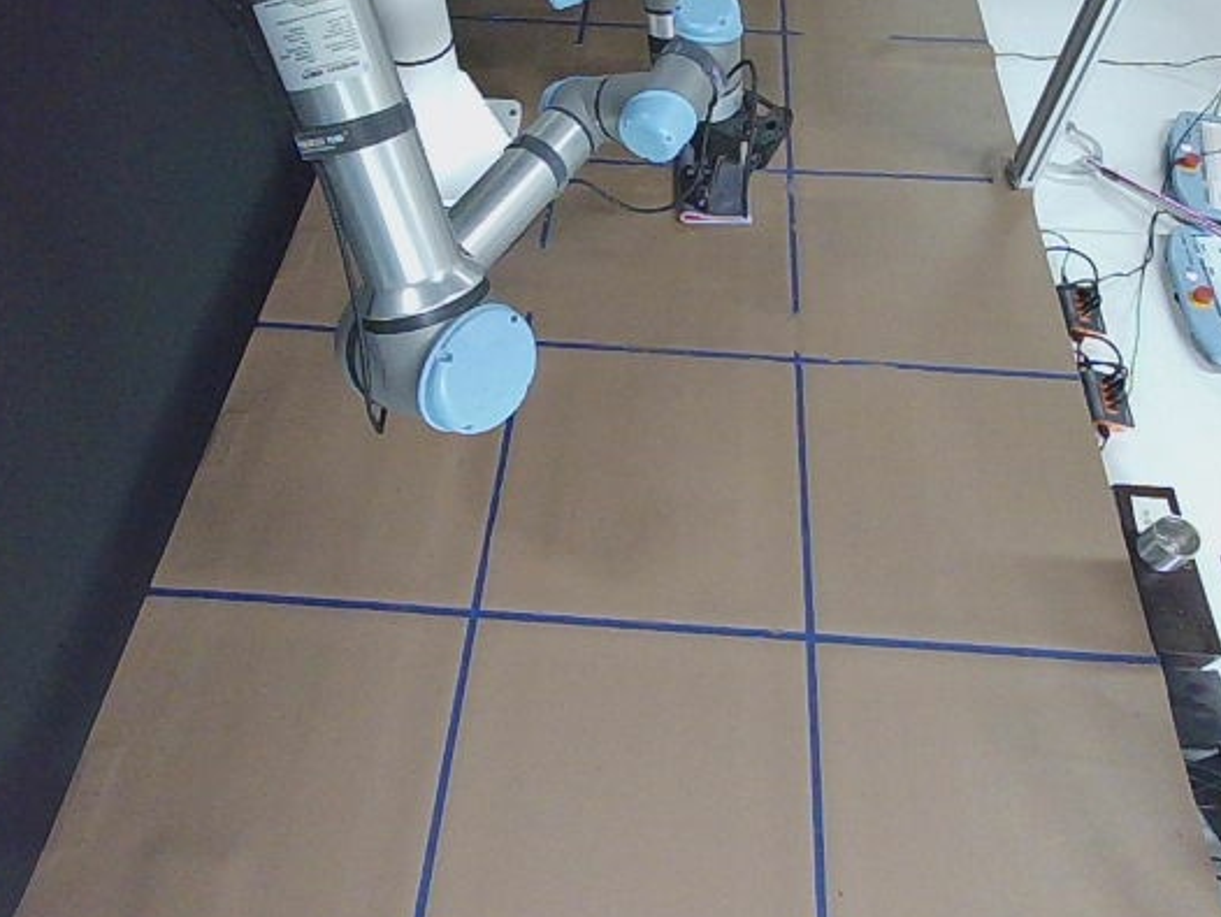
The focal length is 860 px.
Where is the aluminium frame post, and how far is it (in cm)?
(1099, 26), 118.6 cm
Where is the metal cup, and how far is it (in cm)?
(1164, 544), 107.8 cm
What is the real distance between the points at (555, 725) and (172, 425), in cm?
72.7
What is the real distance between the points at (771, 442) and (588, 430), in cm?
24.9
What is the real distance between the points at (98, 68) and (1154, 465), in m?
1.485
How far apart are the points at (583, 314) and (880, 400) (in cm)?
44.6
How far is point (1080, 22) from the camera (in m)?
1.215
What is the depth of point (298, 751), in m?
0.935
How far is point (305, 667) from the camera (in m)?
0.985
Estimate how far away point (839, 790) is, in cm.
91.2
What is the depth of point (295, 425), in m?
1.171
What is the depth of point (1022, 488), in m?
1.117
